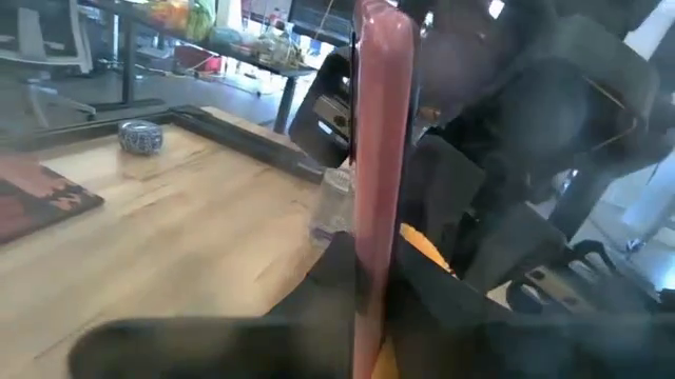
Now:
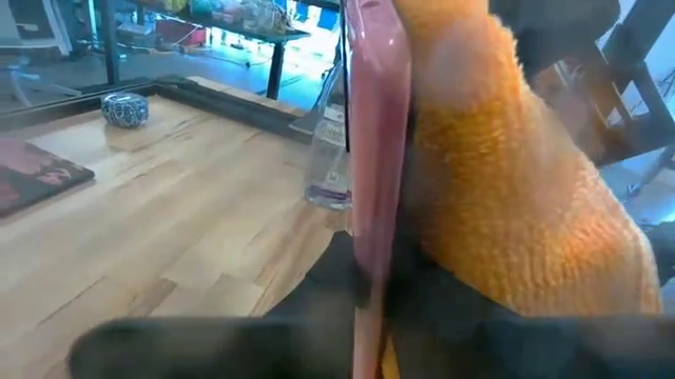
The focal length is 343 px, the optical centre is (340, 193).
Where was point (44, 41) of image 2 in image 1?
[67, 59]
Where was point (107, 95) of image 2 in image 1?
[124, 122]
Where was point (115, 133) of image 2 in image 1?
[128, 159]
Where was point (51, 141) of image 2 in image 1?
[65, 165]
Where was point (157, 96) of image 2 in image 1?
[172, 125]
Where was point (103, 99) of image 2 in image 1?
[121, 126]
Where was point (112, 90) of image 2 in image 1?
[129, 114]
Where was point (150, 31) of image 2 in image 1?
[168, 55]
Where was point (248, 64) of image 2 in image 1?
[259, 94]
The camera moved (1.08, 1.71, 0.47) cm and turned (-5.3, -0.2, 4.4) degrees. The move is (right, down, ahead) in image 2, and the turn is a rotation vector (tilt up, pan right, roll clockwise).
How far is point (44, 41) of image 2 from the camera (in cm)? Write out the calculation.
Same point in image 1: (67, 59)
Lens distortion: small
With the camera's turn undone = (67, 59) rotated by (5.3, 0.2, -4.4) degrees = (47, 44)
Shift in x = 47 − 44 = 3 px, too small to triangulate
Estimated depth ≈ 205.5 cm
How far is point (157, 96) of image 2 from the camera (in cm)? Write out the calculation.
Same point in image 1: (172, 125)
Lens distortion: small
With the camera's turn undone = (172, 125) rotated by (5.3, 0.2, -4.4) degrees = (164, 105)
Shift in y = 105 − 96 = 9 px, too small to triangulate
Estimated depth ≈ 68.7 cm
